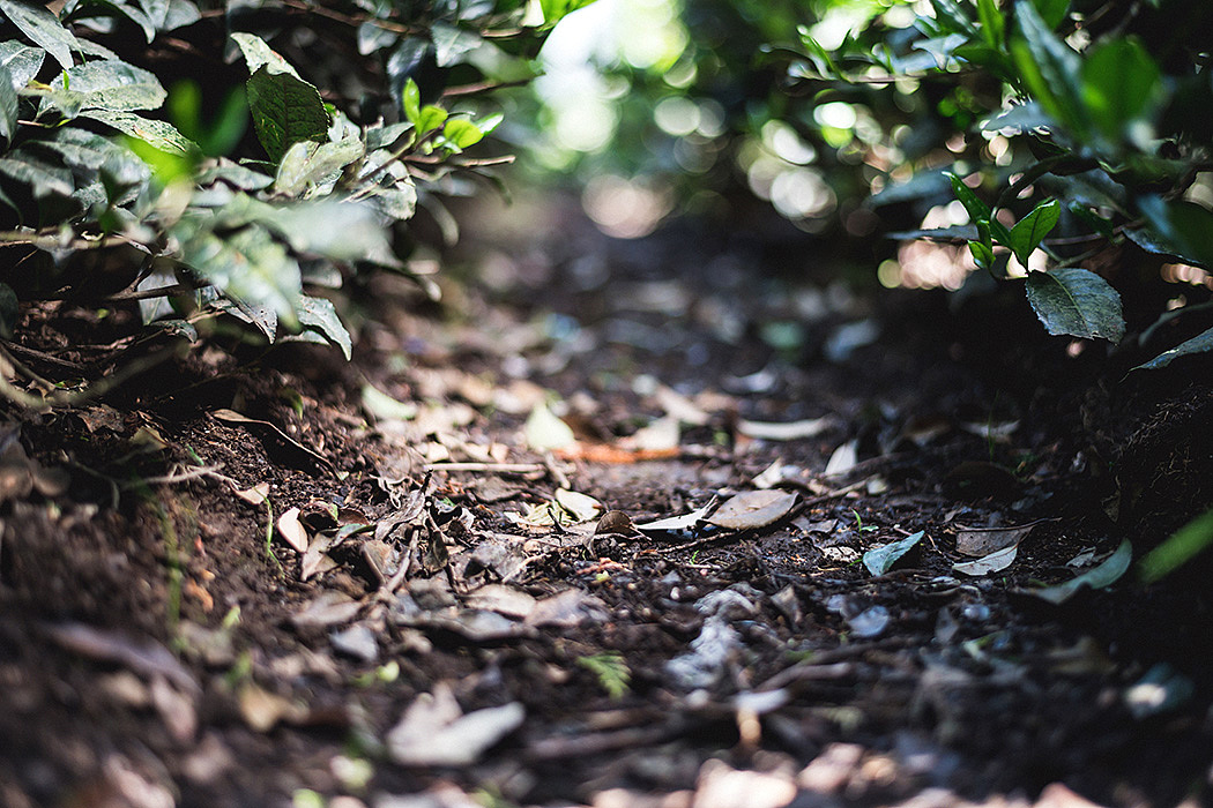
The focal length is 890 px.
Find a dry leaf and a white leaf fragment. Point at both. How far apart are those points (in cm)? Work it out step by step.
Dry leaf: at (784, 429), depth ≈ 59.0 cm
White leaf fragment: at (449, 730), depth ≈ 31.4 cm
Gap across the image ≈ 20.1 cm
Depth gap = 59.0 - 31.4 = 27.6 cm
Straight-line distance = √(gap across the image² + depth gap²) = √(20.1² + 27.6²) = 34.1 cm
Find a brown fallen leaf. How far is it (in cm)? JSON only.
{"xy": [753, 509], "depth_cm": 46.2}
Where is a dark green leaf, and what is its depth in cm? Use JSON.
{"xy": [242, 264], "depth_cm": 32.1}
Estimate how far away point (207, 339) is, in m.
0.46
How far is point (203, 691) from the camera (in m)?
0.30
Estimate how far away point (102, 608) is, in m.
0.31
